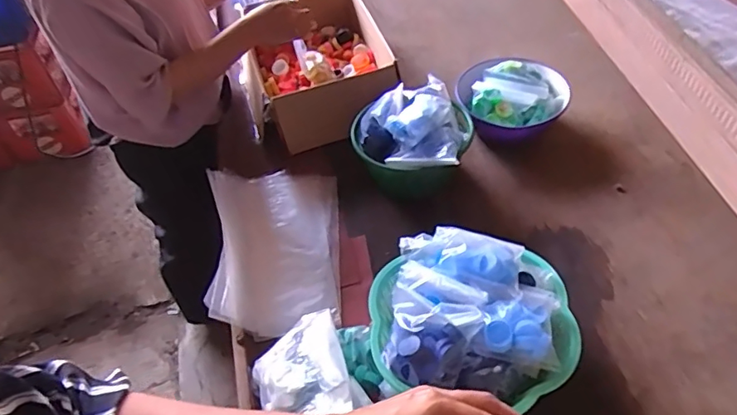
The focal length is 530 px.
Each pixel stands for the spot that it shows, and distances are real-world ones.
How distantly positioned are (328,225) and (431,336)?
0.325 m

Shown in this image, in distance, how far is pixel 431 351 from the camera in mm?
620

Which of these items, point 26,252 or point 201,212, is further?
point 26,252

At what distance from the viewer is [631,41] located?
516 mm

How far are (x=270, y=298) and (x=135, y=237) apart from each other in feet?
4.117

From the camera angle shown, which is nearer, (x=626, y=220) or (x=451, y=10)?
(x=626, y=220)

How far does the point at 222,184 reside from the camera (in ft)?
3.010

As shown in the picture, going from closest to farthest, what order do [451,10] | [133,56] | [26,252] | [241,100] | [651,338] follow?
[651,338] < [133,56] < [241,100] < [451,10] < [26,252]

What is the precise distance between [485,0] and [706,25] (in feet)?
2.901

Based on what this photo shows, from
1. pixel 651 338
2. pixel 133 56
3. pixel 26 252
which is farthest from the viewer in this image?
pixel 26 252

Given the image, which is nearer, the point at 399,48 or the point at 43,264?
the point at 399,48

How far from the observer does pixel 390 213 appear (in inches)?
37.16

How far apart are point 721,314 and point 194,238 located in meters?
1.020

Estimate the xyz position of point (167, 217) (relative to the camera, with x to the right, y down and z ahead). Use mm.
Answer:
(-438, 21, 1152)

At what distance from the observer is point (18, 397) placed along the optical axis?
1.083 ft

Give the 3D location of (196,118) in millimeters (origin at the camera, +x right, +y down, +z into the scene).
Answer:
(-306, -158, 939)

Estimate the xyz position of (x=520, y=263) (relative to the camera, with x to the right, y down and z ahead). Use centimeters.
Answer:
(20.2, 7.4, 70.0)

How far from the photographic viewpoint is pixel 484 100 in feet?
3.167

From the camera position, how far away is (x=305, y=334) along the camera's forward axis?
27.40 inches

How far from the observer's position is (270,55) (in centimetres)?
115.5

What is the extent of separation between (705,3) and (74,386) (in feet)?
2.218

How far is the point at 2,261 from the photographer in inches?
72.35

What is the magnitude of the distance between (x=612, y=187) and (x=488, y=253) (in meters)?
0.357
